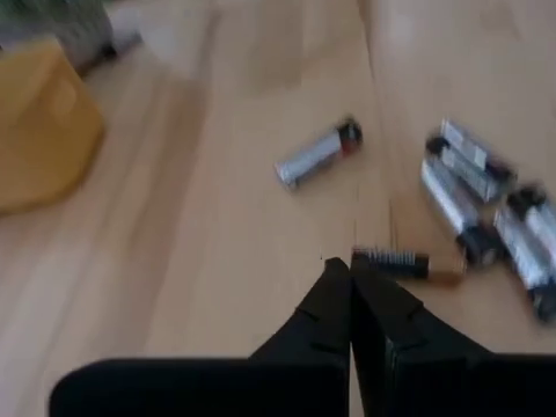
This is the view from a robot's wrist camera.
(1) Distance from the yellow bin at (16, 114) to the duracell battery at (477, 238)? Roughly is fine. Say it as you would aloud.
Solution: twenty-three centimetres
(2) Give the depth of the slim battery at (549, 295) relative to the camera. Roughly is fine. Say it as you would aloud.
Solution: thirteen centimetres
(3) What's the distance from my viewpoint to the yellow bin at (16, 114)? Roughly is fine. Say it as you would aloud.
Solution: twenty centimetres
